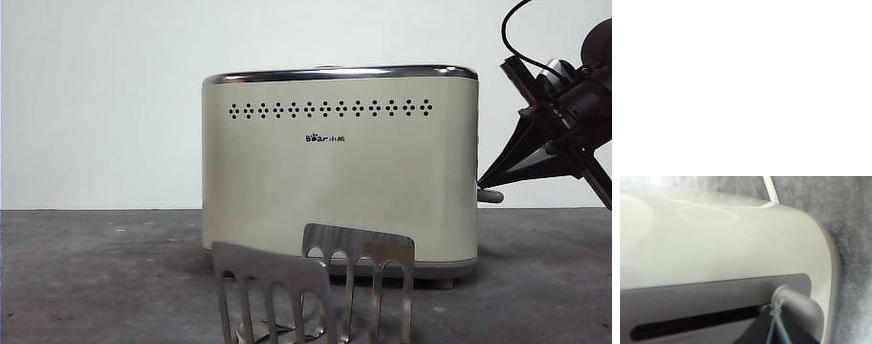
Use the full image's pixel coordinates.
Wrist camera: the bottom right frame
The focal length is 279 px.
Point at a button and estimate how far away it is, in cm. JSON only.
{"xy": [796, 302], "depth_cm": 13.6}
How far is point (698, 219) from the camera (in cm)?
13.3
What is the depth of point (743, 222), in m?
0.150
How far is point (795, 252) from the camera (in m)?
0.161
